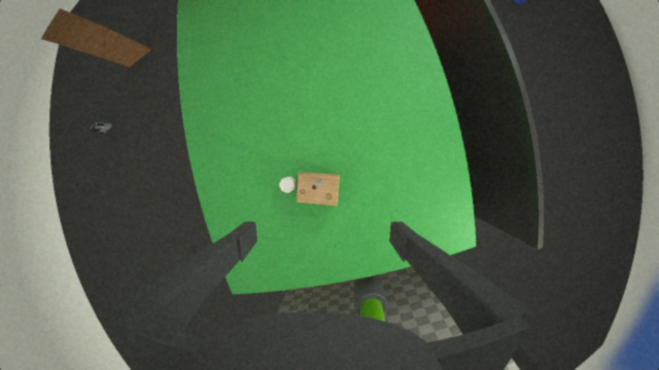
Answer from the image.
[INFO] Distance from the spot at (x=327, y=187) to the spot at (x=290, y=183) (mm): 90
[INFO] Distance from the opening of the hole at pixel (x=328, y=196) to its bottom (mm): 9
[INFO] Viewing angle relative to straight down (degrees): 8
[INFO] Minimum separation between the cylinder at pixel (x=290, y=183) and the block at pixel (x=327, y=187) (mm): 12
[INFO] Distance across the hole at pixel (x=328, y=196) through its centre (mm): 17
